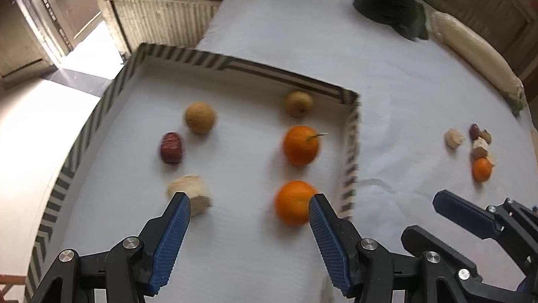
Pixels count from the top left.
If the orange at 292,198 were turned to face away from the brown round fruit at 199,115, which way would it face in the image, left or right? Right.
If this photo were rotated a full 360 degrees, would the brown round fruit at 199,115 end up to the right or left of the orange at 292,198? Left.
